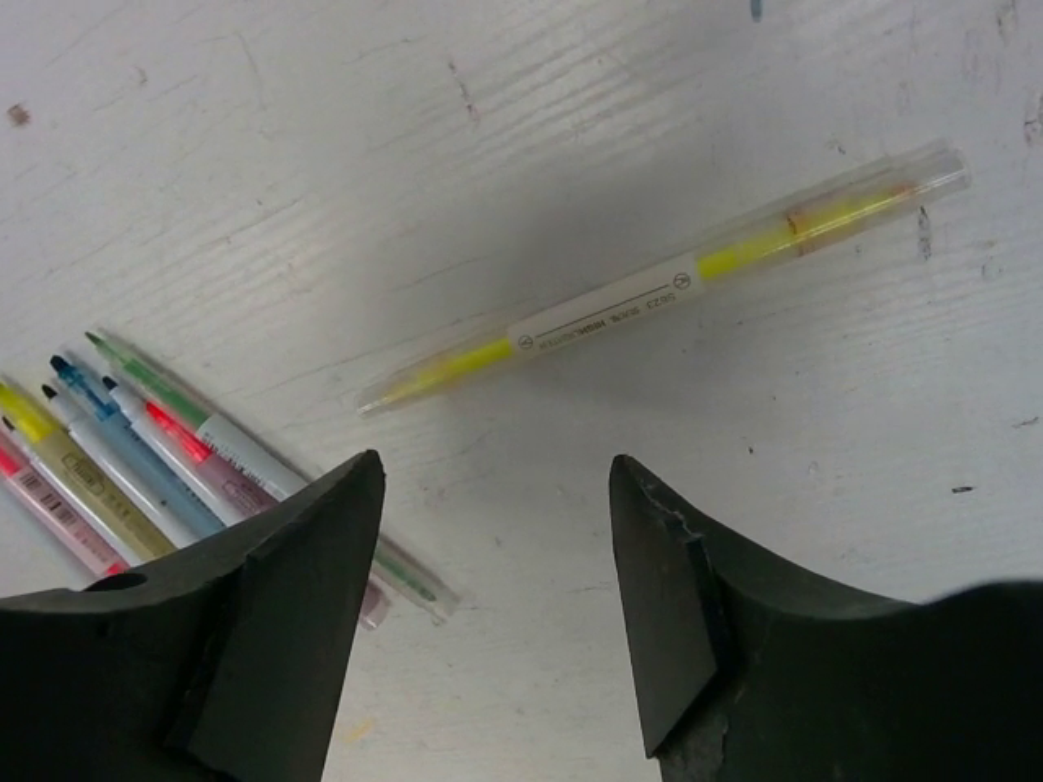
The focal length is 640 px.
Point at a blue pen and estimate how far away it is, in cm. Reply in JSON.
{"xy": [186, 505], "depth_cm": 21.7}
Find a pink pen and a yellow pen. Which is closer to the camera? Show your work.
Pink pen: pixel (35, 492), depth ≈ 23.6 cm
Yellow pen: pixel (823, 215), depth ≈ 13.6 cm
Comparison: 13.6 < 23.6
Closer: yellow pen
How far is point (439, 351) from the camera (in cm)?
17.6
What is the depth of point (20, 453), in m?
0.238
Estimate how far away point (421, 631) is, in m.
0.230
